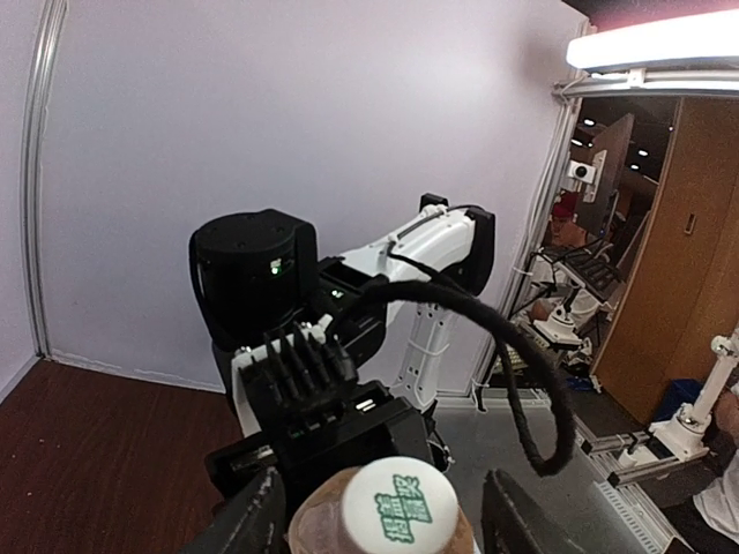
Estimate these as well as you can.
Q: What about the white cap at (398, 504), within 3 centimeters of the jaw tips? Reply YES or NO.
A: YES
